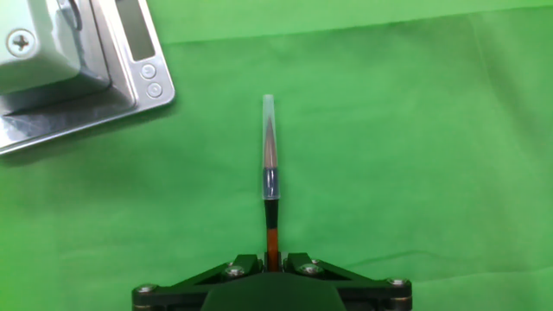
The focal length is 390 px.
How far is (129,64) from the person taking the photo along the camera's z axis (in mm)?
254

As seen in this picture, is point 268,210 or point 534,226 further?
point 534,226

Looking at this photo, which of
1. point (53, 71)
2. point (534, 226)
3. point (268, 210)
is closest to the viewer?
point (53, 71)

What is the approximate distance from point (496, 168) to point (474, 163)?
1.6 cm

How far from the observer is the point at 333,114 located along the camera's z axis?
0.269 meters

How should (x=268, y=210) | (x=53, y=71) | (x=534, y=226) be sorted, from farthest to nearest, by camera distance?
(x=534, y=226)
(x=268, y=210)
(x=53, y=71)

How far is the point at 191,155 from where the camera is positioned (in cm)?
26.4

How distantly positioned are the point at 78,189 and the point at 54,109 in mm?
54

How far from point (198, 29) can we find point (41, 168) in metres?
0.138

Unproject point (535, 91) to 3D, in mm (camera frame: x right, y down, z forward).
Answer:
(180, -43, 275)

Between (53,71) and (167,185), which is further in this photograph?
(167,185)

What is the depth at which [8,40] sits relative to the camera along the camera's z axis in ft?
0.522

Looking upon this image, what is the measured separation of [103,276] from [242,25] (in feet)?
0.627

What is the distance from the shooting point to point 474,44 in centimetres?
27.3

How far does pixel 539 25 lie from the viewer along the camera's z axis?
0.904 ft

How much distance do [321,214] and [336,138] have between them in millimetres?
53

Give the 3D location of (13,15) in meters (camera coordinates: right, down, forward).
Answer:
(-0.108, -0.056, 0.159)

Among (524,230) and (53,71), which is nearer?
(53,71)

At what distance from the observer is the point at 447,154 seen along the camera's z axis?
0.272 metres

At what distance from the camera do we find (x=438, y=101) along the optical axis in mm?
272

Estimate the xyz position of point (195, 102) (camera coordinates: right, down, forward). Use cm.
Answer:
(-5.6, -3.3, 26.4)

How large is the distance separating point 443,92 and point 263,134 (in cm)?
12.9

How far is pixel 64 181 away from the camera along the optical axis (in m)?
0.258
